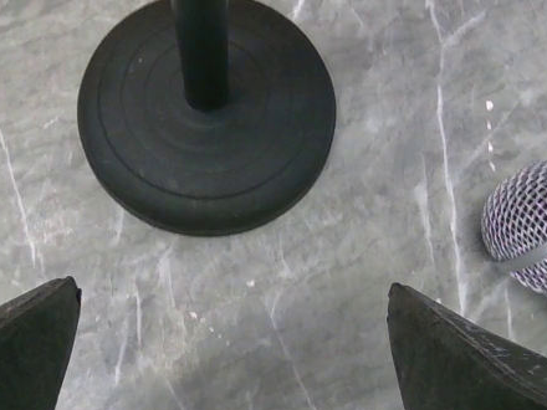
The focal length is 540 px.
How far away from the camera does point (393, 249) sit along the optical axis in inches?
9.02

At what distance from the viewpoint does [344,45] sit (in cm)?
25.5

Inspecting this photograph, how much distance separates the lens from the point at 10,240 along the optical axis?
217 mm

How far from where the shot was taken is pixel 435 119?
0.25 metres

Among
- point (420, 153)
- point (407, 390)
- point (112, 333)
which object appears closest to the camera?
point (407, 390)

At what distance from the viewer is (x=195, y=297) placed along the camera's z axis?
0.22 m

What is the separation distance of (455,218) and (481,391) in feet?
0.51

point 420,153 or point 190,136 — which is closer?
point 190,136

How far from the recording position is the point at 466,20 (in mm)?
264

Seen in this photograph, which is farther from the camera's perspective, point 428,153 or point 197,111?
point 428,153

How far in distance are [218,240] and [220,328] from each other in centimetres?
3.6

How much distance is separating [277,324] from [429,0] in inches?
6.75

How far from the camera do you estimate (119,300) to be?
214 millimetres

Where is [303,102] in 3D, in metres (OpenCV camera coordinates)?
(0.013, -0.043, 0.230)

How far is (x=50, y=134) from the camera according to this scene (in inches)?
9.09

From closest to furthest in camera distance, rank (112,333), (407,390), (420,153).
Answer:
1. (407,390)
2. (112,333)
3. (420,153)

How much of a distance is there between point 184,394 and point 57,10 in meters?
0.18

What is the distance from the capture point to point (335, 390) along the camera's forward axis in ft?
0.69

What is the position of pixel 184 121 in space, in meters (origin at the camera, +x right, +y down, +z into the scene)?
(-0.036, -0.034, 0.219)

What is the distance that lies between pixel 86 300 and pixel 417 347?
0.14 meters

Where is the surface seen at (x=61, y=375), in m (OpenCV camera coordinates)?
(-0.054, 0.044, 0.133)

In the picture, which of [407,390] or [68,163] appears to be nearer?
[407,390]

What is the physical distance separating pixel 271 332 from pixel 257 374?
0.02 m
